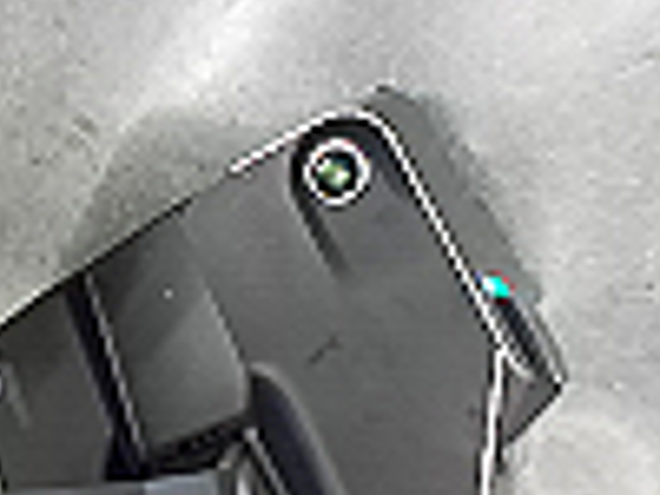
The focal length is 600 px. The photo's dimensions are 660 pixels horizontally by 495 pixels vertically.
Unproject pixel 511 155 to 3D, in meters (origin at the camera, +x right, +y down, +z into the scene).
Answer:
(0.214, -0.111, 0.760)

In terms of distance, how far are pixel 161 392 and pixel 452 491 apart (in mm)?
328

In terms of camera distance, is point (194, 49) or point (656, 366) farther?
point (194, 49)

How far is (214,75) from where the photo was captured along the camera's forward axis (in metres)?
0.86

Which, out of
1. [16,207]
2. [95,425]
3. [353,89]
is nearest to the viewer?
[95,425]

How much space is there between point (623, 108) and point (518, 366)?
0.37 metres

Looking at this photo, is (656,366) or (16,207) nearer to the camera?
(656,366)

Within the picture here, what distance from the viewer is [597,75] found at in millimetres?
723

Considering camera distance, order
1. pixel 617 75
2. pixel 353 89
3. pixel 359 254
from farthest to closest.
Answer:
pixel 353 89 → pixel 617 75 → pixel 359 254

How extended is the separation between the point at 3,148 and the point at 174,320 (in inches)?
23.57

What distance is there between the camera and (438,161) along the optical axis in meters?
0.59

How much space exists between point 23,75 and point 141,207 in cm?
32.5

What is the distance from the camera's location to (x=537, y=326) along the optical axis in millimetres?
598

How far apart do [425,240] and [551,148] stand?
0.31 m

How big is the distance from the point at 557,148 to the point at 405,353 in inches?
14.00

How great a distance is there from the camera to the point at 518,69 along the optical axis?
29.31 inches

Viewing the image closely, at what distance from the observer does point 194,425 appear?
2.117 ft

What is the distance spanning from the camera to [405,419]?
534 mm

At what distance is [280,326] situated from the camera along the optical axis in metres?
0.57

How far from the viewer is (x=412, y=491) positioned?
0.53m

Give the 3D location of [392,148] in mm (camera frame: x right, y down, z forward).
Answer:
(52, -85, 527)

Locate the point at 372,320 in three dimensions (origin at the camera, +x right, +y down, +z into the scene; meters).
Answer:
(0.037, 0.065, 0.541)

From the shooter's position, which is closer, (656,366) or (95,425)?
(95,425)
